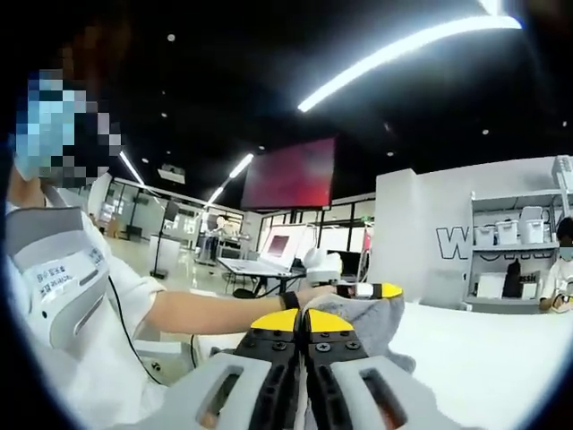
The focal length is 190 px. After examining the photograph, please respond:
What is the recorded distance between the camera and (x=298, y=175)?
893 mm

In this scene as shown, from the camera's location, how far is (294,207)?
86.9 centimetres

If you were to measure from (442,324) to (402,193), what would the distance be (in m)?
2.604

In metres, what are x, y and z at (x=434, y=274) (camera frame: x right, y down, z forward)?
(1.942, 0.717, 2.117)

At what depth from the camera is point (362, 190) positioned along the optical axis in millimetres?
4042

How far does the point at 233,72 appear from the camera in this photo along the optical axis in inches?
62.28

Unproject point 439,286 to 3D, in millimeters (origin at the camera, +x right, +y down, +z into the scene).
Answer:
(2007, 883, 2042)

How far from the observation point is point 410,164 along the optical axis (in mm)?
2701

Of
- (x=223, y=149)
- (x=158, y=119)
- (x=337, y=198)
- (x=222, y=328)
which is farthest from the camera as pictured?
(x=337, y=198)

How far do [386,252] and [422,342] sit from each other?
2572 millimetres

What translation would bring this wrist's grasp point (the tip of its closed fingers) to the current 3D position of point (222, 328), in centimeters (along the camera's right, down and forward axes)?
(-14.2, 12.4, 14.5)

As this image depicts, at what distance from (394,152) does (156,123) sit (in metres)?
4.133

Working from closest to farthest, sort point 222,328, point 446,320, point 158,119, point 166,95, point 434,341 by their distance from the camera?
point 222,328
point 434,341
point 446,320
point 166,95
point 158,119

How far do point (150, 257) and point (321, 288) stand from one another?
13.071 ft

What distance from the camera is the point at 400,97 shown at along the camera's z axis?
63.09 inches

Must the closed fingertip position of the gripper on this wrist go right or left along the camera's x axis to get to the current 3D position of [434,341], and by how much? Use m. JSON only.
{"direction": "right", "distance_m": 0.399}

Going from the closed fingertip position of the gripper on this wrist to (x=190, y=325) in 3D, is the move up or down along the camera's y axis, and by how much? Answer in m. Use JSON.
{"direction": "down", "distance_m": 0.117}

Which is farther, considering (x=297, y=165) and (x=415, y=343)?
(x=297, y=165)

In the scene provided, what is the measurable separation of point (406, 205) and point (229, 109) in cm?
304.4

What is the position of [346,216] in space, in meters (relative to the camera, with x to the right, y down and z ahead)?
(1.181, -0.193, 4.500)

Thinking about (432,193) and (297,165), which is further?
(432,193)

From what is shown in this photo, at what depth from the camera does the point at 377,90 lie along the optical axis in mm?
1632

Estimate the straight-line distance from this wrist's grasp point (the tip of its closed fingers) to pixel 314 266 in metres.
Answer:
0.249

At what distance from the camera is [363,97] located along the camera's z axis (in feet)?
5.906

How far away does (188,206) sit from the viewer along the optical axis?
5.330 m

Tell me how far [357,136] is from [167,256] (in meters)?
4.081

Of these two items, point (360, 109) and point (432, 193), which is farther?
point (432, 193)
